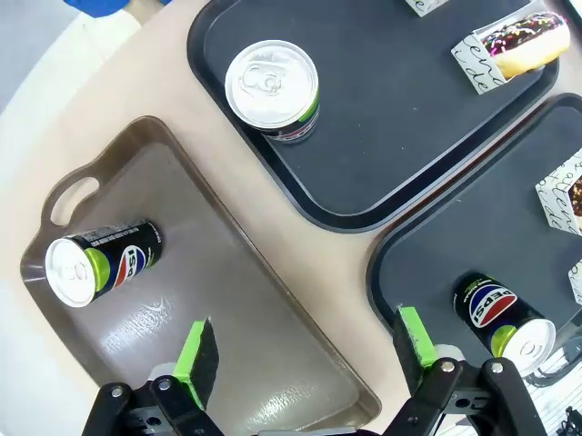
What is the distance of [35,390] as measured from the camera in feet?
1.302

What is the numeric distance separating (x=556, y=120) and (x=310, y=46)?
0.886 feet

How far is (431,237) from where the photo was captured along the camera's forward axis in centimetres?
29.0

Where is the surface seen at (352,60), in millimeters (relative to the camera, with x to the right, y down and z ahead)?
(55, -145, 268)

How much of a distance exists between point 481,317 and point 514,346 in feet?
0.153

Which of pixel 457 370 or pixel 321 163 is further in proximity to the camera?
pixel 321 163

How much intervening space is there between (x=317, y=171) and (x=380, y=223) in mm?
73

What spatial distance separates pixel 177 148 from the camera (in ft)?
0.962

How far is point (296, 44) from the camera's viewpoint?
10.58 inches

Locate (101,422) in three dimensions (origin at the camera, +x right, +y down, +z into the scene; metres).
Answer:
(-0.053, 0.056, 0.070)

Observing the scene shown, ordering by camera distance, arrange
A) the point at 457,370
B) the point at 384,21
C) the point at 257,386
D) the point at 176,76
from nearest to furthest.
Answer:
1. the point at 457,370
2. the point at 384,21
3. the point at 176,76
4. the point at 257,386

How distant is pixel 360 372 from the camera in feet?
1.059

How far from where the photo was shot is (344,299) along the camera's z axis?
12.16 inches

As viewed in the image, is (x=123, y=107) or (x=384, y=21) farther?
(x=123, y=107)

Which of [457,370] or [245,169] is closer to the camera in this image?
[457,370]

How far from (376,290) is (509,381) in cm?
22.6

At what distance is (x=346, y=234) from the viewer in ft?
0.980

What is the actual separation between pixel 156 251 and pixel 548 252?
0.410 meters

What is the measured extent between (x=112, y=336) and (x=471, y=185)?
1.403ft

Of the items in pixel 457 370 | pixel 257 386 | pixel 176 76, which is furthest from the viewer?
pixel 257 386

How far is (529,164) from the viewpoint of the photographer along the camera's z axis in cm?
26.9

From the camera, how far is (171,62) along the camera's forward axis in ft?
0.929

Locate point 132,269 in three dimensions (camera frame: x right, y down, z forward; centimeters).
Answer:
(-13.1, 3.9, 25.0)
